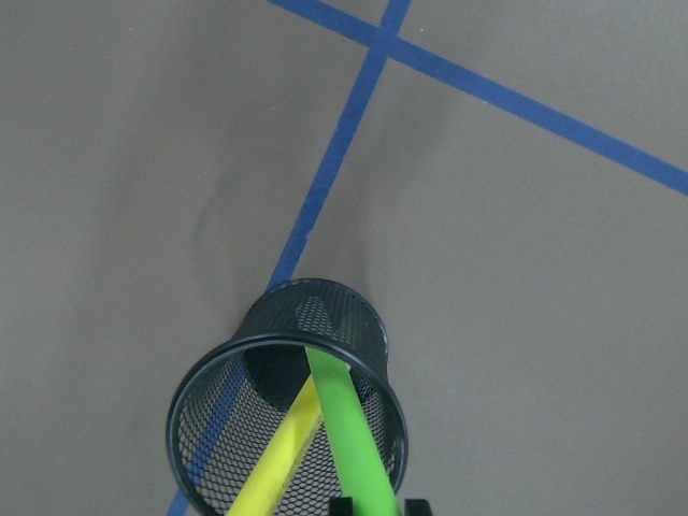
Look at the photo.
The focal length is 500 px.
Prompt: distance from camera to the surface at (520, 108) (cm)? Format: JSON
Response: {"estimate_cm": 24.4}

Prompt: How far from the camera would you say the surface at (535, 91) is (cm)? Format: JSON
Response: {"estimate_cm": 24.2}

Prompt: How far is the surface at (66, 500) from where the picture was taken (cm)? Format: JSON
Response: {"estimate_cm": 30.5}

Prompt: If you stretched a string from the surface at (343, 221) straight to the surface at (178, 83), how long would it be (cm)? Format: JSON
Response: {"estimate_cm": 10.8}

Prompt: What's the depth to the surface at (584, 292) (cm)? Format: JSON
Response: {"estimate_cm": 26.1}

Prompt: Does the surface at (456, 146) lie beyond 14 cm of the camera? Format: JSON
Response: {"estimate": true}

